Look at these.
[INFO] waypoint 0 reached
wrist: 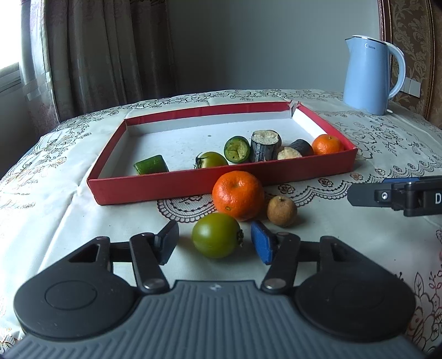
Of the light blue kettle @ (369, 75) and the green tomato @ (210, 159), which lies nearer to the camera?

The green tomato

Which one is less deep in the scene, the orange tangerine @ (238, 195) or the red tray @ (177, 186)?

The orange tangerine

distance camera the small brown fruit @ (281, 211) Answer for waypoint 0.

15.6 cm

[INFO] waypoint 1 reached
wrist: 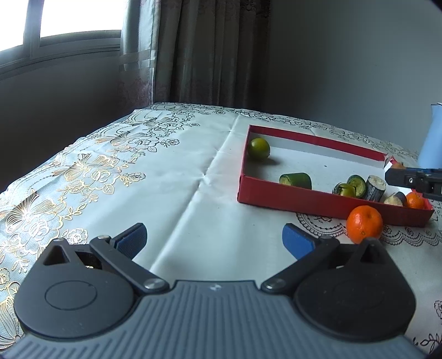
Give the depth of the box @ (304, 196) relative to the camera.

19.8 cm

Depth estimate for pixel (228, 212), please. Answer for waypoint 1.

21.0 cm

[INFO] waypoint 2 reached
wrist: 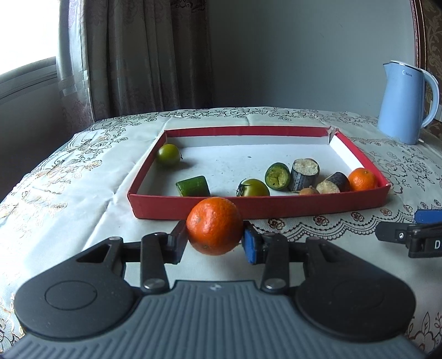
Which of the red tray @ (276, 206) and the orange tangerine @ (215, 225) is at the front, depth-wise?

The orange tangerine

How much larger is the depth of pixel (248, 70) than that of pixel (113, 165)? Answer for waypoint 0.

80.8 cm

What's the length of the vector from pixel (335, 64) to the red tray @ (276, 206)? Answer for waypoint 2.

106.1 cm

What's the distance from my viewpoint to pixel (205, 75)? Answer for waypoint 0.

115.2 cm

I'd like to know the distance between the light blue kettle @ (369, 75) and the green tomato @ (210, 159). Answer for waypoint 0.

54.7 cm

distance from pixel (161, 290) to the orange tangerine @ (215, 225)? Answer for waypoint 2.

7.1 cm

